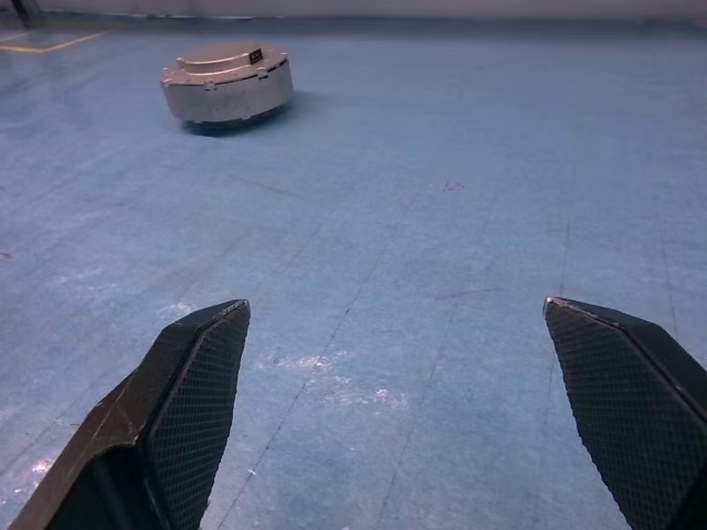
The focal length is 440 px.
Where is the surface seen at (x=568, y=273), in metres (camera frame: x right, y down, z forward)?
(0.094, 0.003, 0.185)

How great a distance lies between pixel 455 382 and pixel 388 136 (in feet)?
0.675

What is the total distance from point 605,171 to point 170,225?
24.8 centimetres

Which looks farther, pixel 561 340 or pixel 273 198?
pixel 273 198

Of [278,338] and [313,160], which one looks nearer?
[278,338]

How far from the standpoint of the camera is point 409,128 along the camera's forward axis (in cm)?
31.5

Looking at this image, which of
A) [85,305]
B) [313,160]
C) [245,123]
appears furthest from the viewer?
[245,123]

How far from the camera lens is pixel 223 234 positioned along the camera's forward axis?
0.745ft

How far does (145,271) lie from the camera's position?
208 millimetres

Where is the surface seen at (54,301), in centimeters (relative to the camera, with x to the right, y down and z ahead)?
(-13.2, 1.6, 19.3)

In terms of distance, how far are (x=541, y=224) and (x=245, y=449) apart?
167mm

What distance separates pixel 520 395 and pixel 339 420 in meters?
0.059

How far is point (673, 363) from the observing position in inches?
2.63

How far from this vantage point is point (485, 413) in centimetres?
13.7

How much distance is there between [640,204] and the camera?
0.723ft

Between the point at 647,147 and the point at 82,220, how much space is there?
34.3cm

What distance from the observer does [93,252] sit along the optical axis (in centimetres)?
22.3

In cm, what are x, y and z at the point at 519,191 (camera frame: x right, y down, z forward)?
(9.3, -4.0, 23.8)

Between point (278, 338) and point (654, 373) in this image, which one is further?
point (278, 338)

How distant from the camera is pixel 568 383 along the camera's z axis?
0.093 metres

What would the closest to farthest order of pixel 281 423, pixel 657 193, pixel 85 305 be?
pixel 281 423, pixel 85 305, pixel 657 193

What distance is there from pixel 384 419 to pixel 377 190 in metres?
0.142

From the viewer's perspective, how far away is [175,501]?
6.4 centimetres
